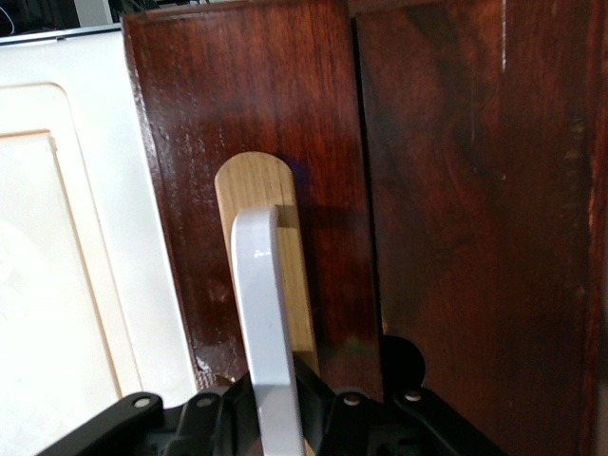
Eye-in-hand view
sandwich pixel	Not visible.
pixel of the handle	column 261, row 324
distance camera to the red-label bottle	Red-label bottle not found.
